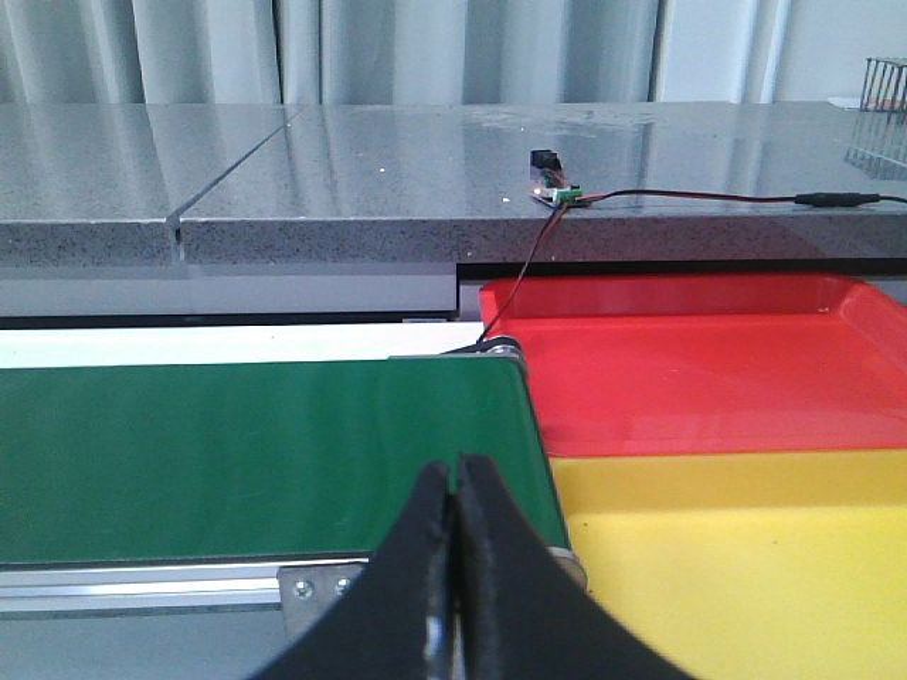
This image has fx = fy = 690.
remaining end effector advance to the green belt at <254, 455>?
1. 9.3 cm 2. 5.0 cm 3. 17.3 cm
3.
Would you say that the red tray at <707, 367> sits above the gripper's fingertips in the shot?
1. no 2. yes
2.
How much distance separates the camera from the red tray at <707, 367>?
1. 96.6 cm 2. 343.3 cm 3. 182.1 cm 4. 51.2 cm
4.
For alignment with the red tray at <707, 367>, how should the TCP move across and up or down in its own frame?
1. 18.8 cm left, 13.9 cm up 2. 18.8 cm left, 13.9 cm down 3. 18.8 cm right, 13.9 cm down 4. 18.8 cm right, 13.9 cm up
3.
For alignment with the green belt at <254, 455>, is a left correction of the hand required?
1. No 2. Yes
2.
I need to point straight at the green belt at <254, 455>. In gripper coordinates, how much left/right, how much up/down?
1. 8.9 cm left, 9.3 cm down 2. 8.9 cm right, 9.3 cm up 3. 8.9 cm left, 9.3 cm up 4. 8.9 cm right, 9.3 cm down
1.
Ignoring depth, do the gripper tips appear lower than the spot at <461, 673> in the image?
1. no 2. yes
1.
